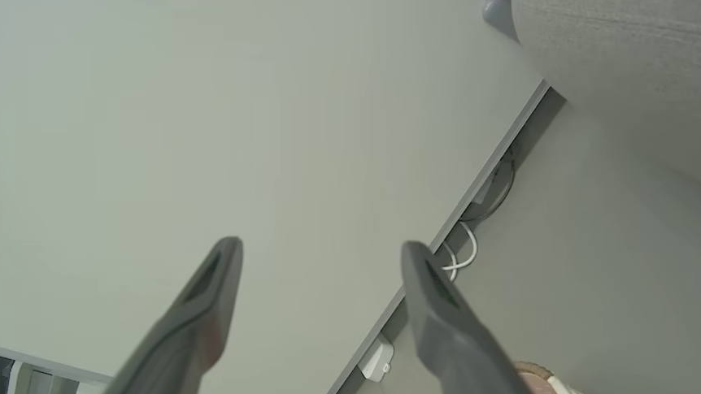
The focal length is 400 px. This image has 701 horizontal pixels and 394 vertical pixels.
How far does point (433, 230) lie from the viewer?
30.94 inches

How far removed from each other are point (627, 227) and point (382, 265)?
1.332 ft

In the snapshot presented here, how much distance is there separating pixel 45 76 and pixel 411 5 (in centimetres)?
54.5

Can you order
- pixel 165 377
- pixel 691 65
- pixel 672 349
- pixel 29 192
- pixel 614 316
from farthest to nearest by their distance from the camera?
pixel 29 192 > pixel 614 316 > pixel 672 349 > pixel 691 65 > pixel 165 377

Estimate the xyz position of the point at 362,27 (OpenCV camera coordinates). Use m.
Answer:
(0.016, -0.254, 0.619)

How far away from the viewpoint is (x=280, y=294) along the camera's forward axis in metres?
0.779

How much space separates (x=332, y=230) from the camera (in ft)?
2.439

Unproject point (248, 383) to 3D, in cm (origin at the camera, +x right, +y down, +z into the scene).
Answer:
(-23.3, 42.6, 86.1)

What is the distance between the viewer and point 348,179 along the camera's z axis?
0.709 meters

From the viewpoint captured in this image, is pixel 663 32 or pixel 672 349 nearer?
pixel 663 32

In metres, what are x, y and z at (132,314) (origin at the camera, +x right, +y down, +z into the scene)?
(-0.429, 0.230, 0.735)

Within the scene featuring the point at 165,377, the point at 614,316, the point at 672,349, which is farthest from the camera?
the point at 614,316

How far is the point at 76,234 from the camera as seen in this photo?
65.2 centimetres

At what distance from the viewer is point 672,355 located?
1.434 feet

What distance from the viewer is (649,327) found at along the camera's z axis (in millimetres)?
471

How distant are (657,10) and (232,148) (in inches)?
21.77

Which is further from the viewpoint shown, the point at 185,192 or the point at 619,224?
the point at 185,192

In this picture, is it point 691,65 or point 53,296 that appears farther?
point 53,296

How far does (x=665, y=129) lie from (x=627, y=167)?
35.6 cm

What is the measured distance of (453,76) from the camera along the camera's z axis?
676mm

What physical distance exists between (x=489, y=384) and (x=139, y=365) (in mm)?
61

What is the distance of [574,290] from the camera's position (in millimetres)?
578

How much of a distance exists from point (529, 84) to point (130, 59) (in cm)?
63.7
